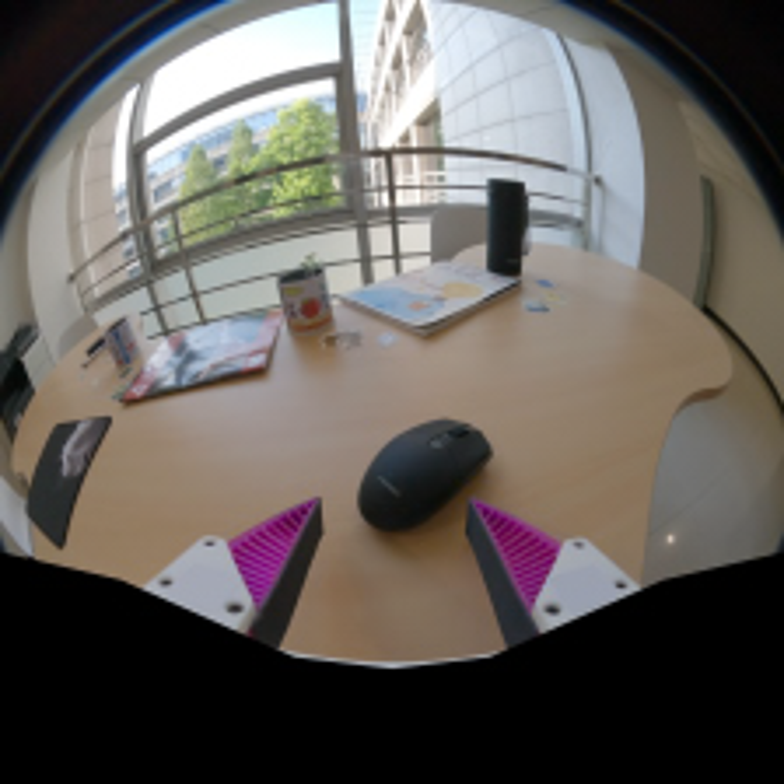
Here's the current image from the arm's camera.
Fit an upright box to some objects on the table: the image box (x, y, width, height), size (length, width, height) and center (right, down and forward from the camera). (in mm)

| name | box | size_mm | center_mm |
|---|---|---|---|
| black computer mouse | [357, 420, 137, 112] | [101, 51, 36] | [23, 59, 211] |

